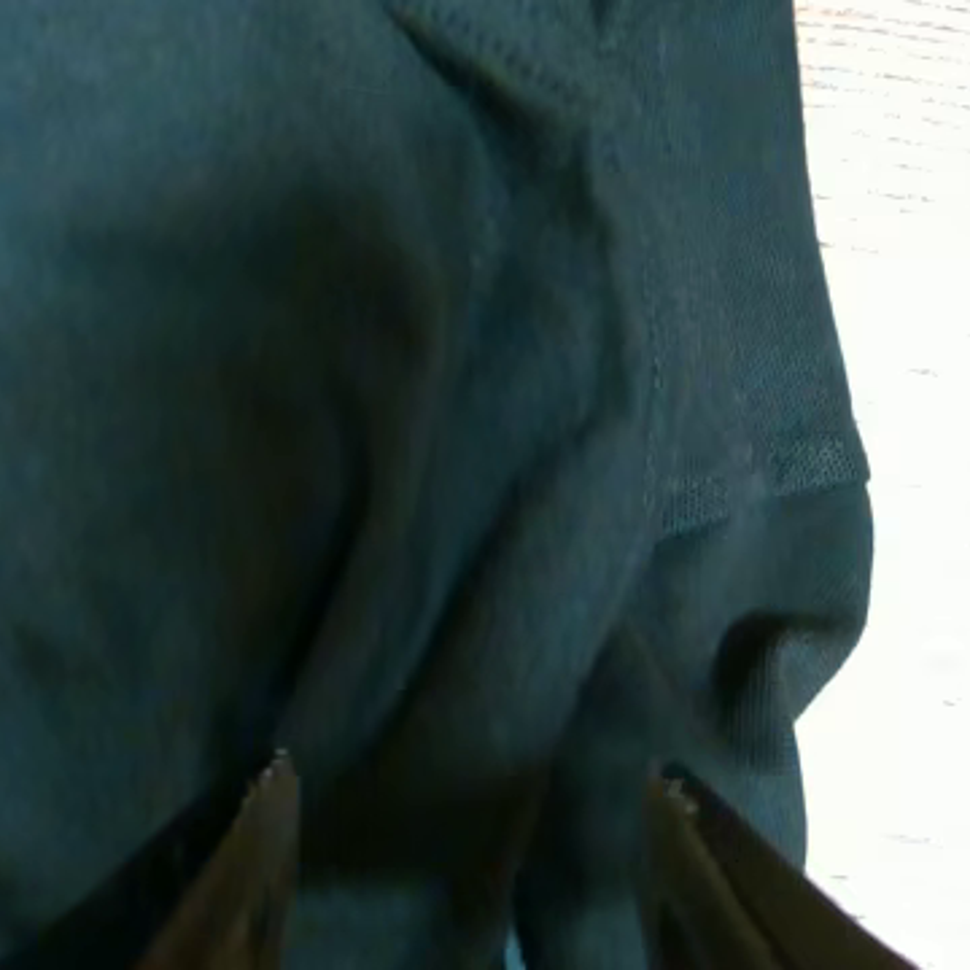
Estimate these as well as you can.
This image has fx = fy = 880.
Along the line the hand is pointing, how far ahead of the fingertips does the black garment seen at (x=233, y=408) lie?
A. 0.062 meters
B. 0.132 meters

A

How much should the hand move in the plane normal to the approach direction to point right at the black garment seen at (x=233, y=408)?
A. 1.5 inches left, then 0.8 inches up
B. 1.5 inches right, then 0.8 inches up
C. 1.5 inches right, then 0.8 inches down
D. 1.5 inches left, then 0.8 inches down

A

